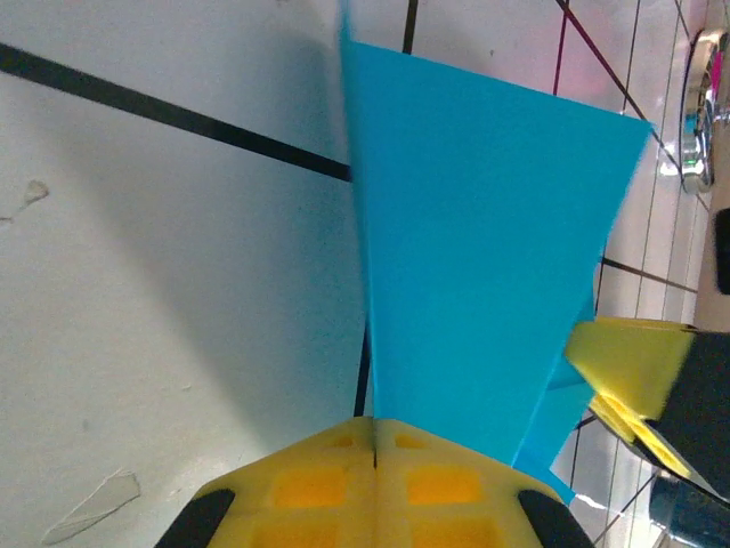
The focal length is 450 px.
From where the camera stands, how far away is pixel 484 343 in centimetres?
11.6

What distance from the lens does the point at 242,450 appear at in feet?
0.327

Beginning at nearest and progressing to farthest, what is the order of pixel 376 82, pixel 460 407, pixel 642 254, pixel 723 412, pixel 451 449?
pixel 451 449
pixel 376 82
pixel 460 407
pixel 723 412
pixel 642 254

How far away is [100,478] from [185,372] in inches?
0.88

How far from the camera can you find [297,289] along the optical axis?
0.106 meters

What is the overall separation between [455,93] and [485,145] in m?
0.013

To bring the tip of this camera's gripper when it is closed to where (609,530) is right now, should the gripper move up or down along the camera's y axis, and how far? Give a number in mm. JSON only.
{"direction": "down", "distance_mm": 169}

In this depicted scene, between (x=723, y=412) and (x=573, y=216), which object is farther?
(x=723, y=412)

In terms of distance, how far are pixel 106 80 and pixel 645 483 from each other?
1.790 ft

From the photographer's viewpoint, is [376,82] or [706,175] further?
[706,175]

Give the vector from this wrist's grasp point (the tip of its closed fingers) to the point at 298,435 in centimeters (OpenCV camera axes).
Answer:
(-1.7, 0.5, 1.7)

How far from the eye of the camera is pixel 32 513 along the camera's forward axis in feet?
0.237

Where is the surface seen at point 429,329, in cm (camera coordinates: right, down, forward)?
(1.7, 1.3, 11.2)

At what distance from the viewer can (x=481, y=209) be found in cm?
10.6

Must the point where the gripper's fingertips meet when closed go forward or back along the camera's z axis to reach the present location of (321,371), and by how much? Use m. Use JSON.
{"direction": "forward", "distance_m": 0.020}

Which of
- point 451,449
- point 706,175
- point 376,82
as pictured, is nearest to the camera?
point 451,449

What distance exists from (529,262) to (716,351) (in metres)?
0.090

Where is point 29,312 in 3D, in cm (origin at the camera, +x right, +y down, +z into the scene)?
(-5.2, 0.5, 6.9)

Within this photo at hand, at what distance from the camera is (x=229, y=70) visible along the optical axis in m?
0.088

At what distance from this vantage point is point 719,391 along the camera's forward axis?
0.487 feet

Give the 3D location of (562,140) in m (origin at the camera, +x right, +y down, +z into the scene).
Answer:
(0.045, -0.031, 0.102)

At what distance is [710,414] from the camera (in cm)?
14.9

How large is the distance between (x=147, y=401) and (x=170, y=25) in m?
0.068

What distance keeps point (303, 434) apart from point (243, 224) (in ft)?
0.179

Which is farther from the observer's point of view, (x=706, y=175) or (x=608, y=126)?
(x=706, y=175)

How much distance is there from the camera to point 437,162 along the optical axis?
0.102 metres

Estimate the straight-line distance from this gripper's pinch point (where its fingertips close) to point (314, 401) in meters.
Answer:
0.024
